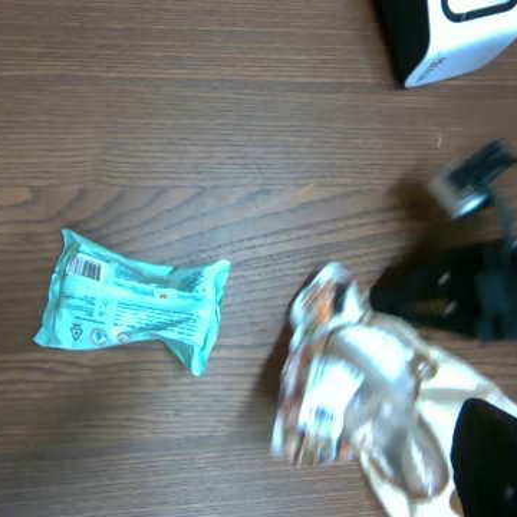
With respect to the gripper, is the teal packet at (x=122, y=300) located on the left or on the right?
Left.
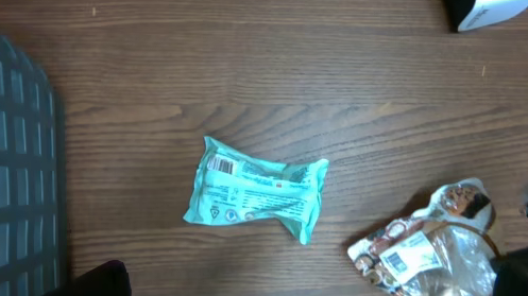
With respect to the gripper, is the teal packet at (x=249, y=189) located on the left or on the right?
Left.
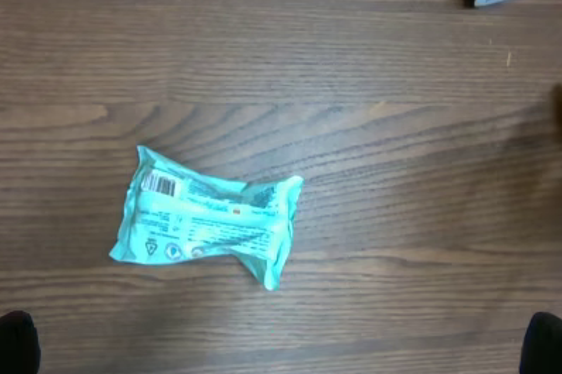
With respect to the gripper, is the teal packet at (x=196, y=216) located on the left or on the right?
Left.
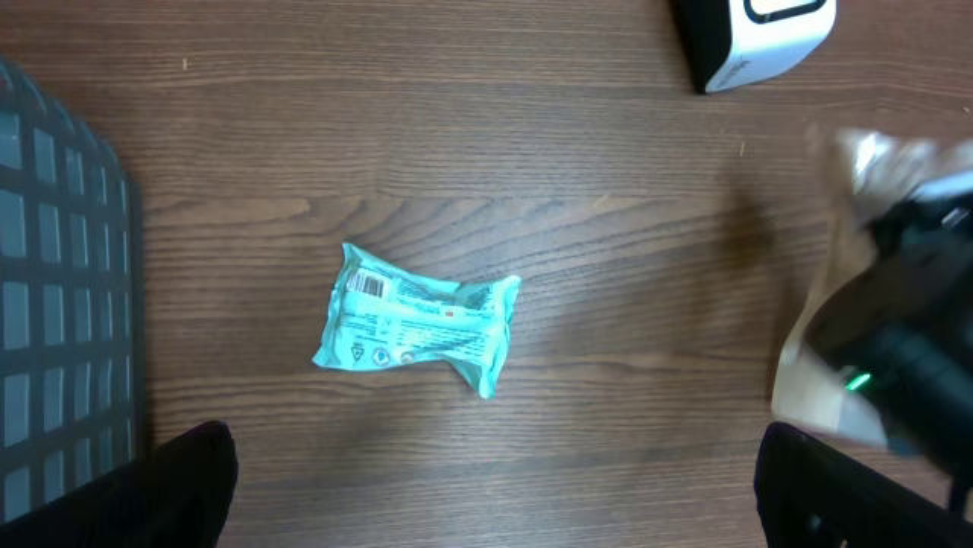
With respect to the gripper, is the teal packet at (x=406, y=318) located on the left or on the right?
Left.
